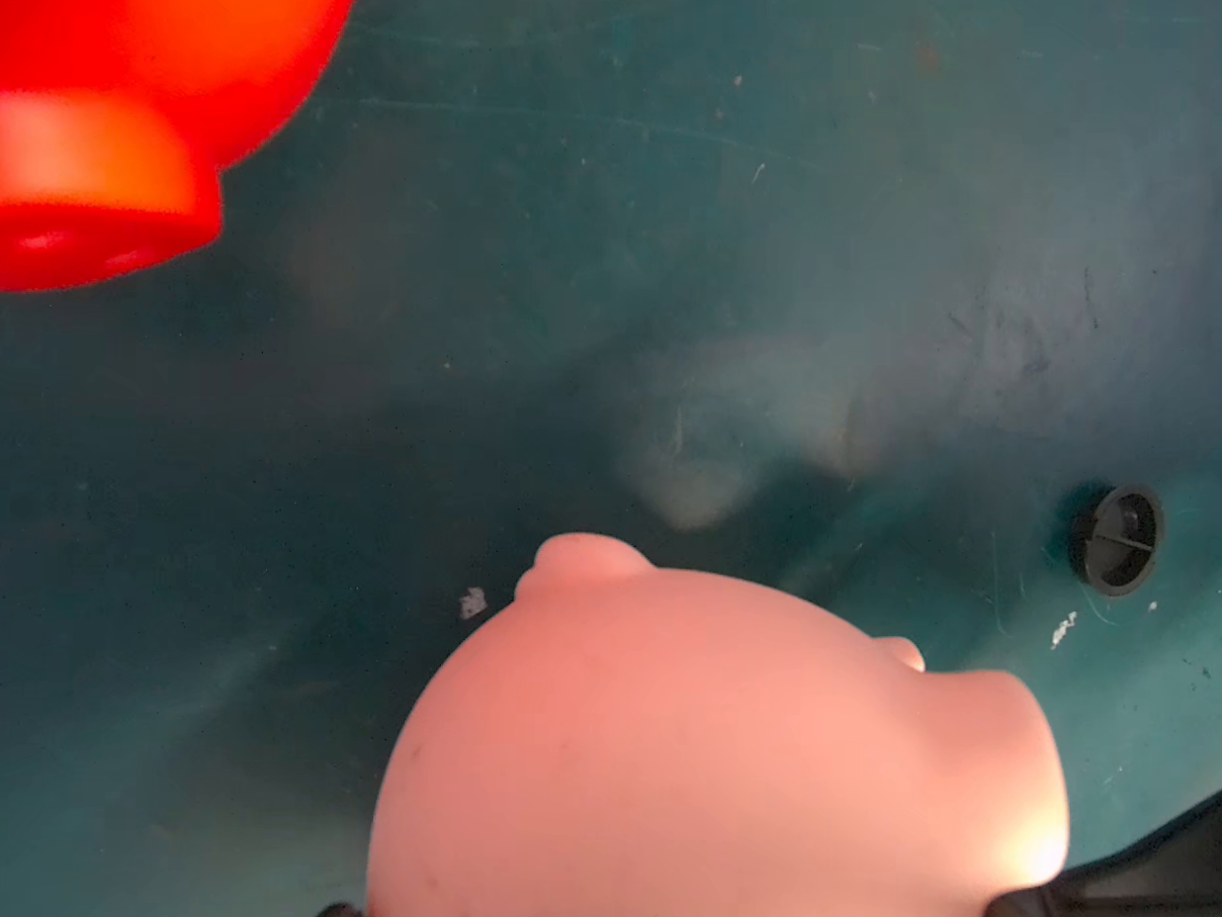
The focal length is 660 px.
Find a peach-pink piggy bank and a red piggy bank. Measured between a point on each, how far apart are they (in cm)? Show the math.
Peach-pink piggy bank: pixel (704, 832), depth ≈ 8.1 cm
Red piggy bank: pixel (44, 110), depth ≈ 5.8 cm
Gap across the image ≈ 9.2 cm
Depth gap = 8.1 - 5.8 = 2.3 cm
Straight-line distance = sqrt(gap across the image^2 + depth gap^2) = sqrt(9.2^2 + 2.3^2) = 9.5 cm
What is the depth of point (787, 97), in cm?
14.9
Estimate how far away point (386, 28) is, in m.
0.121
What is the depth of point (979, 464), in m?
0.189
